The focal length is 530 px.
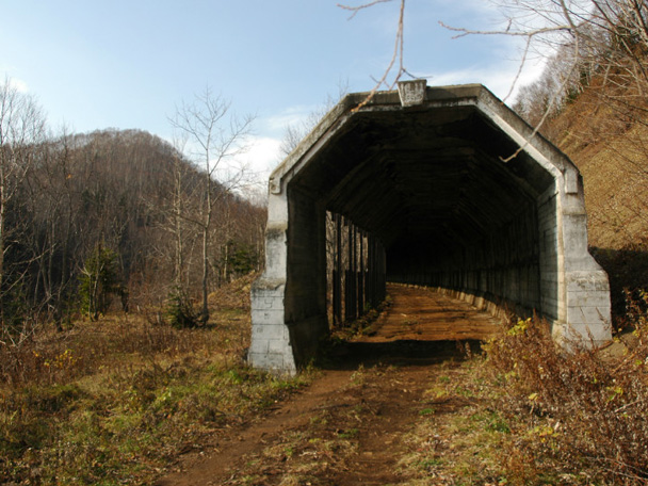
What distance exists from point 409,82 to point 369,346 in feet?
23.6

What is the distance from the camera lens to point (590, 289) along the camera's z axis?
905 centimetres

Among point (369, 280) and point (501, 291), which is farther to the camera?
point (369, 280)

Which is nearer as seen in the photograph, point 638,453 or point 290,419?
point 638,453

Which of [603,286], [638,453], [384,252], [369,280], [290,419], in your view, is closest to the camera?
[638,453]

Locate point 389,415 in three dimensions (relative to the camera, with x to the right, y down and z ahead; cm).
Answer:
(95, 249, 759)

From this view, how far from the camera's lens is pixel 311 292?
12381 millimetres

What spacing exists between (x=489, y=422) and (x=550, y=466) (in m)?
1.62

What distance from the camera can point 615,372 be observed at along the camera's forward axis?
16.1ft

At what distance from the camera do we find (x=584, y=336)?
9034 millimetres

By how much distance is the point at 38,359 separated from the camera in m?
10.9

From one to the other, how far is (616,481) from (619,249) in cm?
1163

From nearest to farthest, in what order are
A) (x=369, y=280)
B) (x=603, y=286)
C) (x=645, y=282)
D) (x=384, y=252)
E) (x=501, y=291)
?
(x=603, y=286), (x=645, y=282), (x=501, y=291), (x=369, y=280), (x=384, y=252)

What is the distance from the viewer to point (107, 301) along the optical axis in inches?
1099

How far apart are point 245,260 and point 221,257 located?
4.69m

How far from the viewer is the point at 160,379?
32.0ft

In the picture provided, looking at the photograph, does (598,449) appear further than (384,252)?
No

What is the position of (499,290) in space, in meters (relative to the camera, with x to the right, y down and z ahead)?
(6.44, 1.74, 19.25)

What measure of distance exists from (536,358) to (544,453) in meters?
1.46

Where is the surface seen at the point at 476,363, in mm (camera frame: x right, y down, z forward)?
(2988, 2363, 10237)

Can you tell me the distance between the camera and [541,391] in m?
5.38

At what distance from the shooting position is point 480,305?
933 inches

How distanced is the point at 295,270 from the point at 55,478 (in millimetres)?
6214
